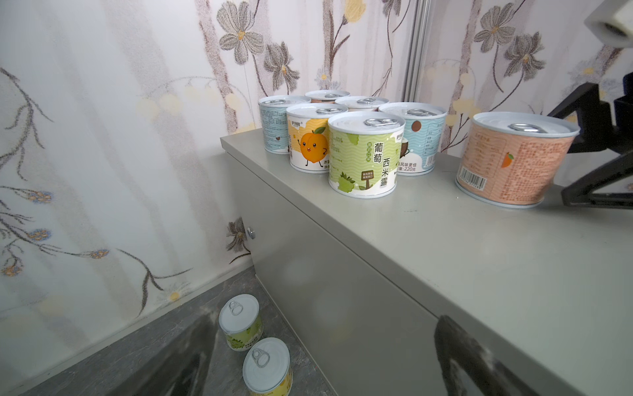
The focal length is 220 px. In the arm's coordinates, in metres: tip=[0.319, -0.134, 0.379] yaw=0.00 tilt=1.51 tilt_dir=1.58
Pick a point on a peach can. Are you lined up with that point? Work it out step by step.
Peach can: pixel (517, 146)
Spot straight below the gripper: (323, 352)
Gap right in the image ≈ 0.158 m
Gap up in the image ≈ 0.113 m
Image right, in the arm's axes = (cos(yaw), sin(yaw)) = (cos(0.00), sin(0.00)) = (1.000, 0.000)
Image up, in the arm's axes = (-sin(yaw), cos(yaw)) = (0.000, 1.000)
Move = gap right × image right + gap up × image up = 0.158 × (1.000, 0.000) + 0.113 × (0.000, 1.000) = (0.158, 0.113) m
Target = tip + move = (0.319, -0.134) + (0.158, 0.113) = (0.477, -0.021) m
Length of the move = √(0.158² + 0.113²) = 0.194 m
Lined up (within 0.02 m)? 0.194 ≥ 0.02, so no
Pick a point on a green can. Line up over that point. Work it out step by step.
Green can: pixel (366, 134)
Spot straight below the gripper: (323, 352)
Gap right in the image ≈ 0.039 m
Gap up in the image ≈ 0.130 m
Image right, in the arm's axes = (cos(yaw), sin(yaw)) = (cos(0.00), sin(0.00)) = (1.000, 0.000)
Image up, in the arm's axes = (-sin(yaw), cos(yaw)) = (0.000, 1.000)
Move = gap right × image right + gap up × image up = 0.039 × (1.000, 0.000) + 0.130 × (0.000, 1.000) = (0.039, 0.130) m
Target = tip + move = (0.319, -0.134) + (0.039, 0.130) = (0.358, -0.004) m
Length of the move = √(0.039² + 0.130²) = 0.136 m
Lined up before moving (within 0.02 m)? 0.136 ≥ 0.02, so no
